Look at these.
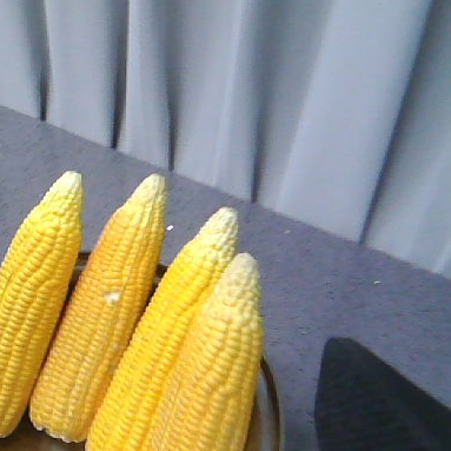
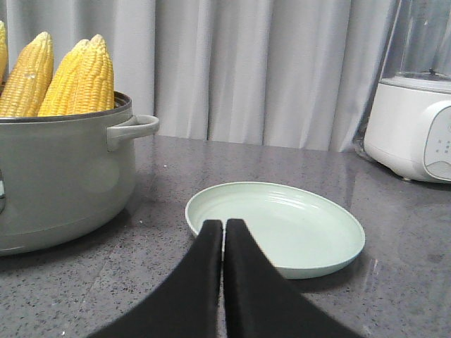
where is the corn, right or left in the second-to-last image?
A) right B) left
B
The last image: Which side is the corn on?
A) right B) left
B
